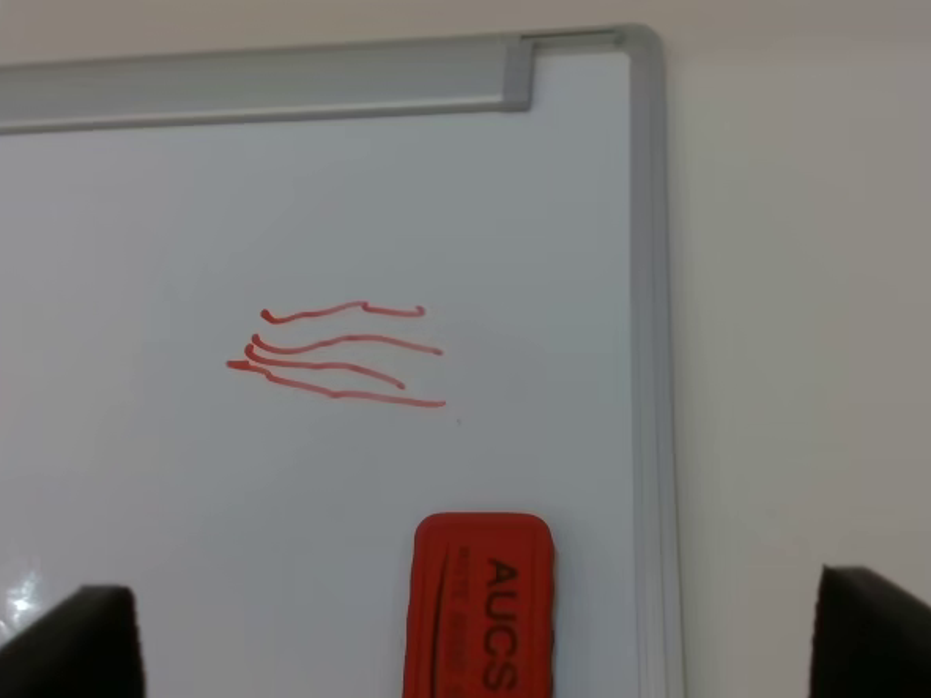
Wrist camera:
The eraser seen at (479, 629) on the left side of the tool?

No.

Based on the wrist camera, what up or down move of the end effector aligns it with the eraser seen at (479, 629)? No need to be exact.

16 cm down.

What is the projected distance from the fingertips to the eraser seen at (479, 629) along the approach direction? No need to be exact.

Approximately 21 cm.

